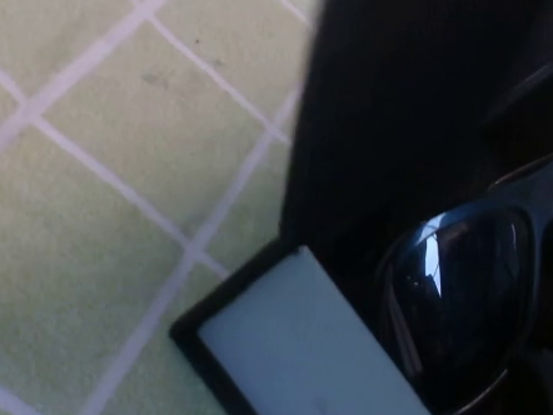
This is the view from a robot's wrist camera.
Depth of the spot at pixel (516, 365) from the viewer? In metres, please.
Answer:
Close to 0.108 m.
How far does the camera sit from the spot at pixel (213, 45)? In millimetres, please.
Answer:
Roughly 181 mm from the viewpoint.
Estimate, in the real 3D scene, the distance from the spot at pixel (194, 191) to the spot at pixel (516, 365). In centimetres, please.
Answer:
The distance is about 7.3 cm.
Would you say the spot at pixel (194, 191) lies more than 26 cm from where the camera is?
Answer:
no
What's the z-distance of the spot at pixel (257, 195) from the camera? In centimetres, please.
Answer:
About 16.4 cm.
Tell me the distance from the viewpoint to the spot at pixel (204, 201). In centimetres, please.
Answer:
15.3 cm from the camera.
